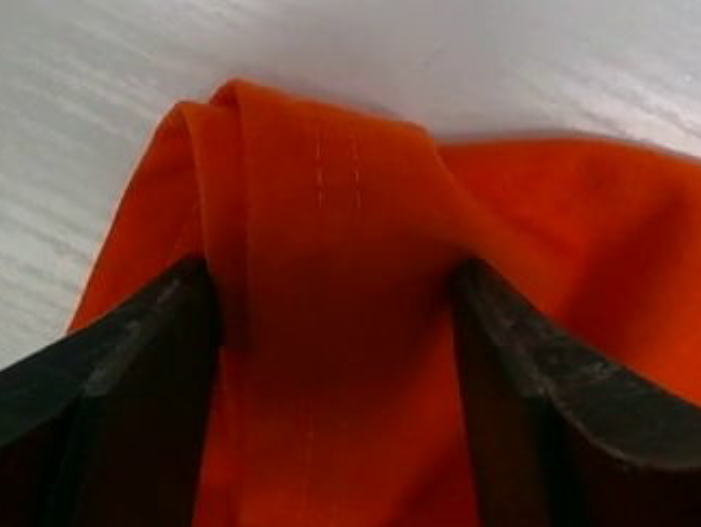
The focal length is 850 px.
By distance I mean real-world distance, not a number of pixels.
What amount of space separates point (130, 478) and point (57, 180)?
7.3 centimetres

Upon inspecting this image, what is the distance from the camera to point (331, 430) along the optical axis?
15.4cm

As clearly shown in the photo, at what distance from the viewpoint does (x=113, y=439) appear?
0.094 metres

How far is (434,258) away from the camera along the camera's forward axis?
0.145 m

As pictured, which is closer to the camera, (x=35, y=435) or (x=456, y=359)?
(x=35, y=435)

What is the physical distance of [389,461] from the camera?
15.9 centimetres

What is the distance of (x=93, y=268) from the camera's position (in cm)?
15.9

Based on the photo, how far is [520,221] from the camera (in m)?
0.156

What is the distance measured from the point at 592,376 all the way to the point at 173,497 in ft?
0.205

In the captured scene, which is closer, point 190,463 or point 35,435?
point 35,435

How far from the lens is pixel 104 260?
0.156 metres

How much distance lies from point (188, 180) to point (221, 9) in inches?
1.21

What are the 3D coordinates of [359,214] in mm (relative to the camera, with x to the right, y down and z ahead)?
(1, -8, 138)

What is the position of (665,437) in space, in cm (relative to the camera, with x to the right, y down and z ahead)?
(2.7, 1.5, 7.4)

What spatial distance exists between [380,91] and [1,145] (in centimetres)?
6.9

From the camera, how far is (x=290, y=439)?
0.502ft

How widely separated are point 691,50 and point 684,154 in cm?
1.9

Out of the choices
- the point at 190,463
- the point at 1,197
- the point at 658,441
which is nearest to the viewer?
the point at 658,441

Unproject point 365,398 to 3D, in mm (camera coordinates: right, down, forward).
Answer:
(3, 24, 153)

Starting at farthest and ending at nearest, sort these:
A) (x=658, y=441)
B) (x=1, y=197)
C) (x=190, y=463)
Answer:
1. (x=1, y=197)
2. (x=190, y=463)
3. (x=658, y=441)

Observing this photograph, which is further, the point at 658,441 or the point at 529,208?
the point at 529,208

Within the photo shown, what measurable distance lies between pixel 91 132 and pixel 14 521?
0.096 meters

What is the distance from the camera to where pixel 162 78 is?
14.9cm
